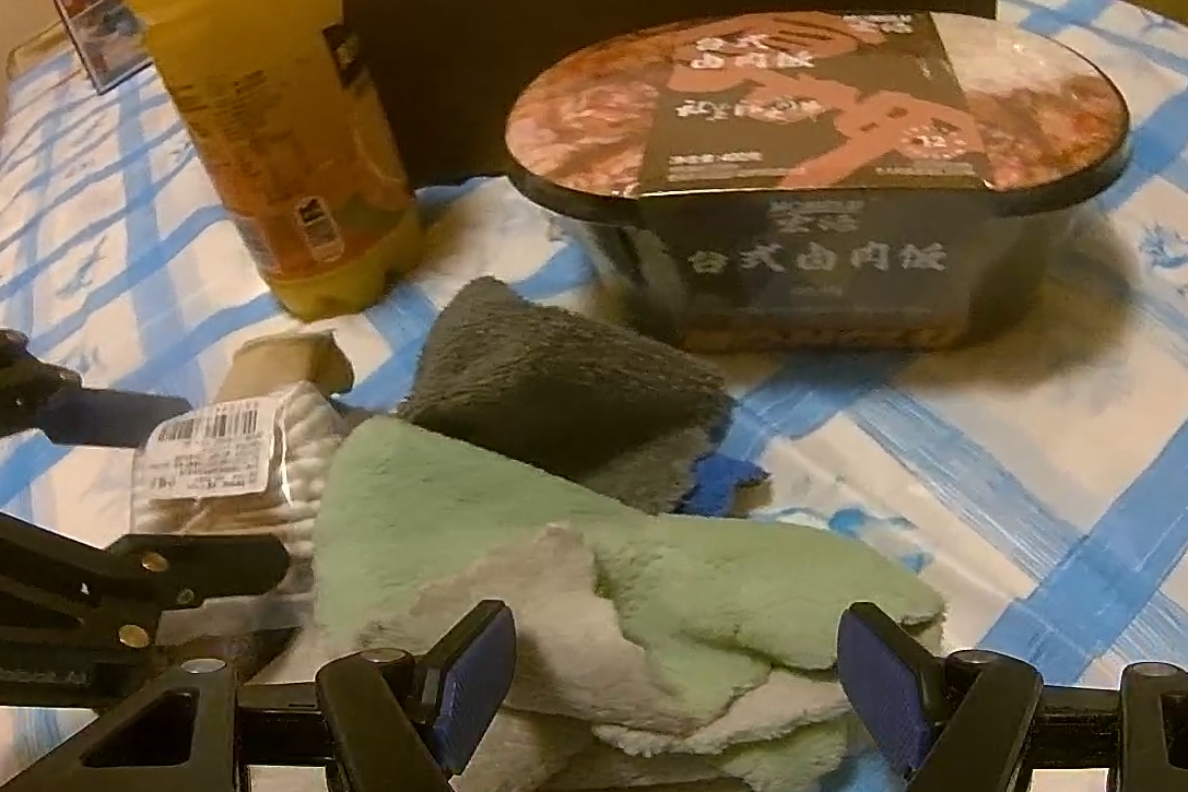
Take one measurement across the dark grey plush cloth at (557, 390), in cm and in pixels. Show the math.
Actual size: about 9.7 cm
Edges: (425, 341), (715, 449)
Size in pixels = sqrt((715 - 425)^2 + (449 - 341)^2) = 309 px
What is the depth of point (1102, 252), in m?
0.303
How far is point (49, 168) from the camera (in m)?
0.606
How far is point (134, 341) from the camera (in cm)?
37.3
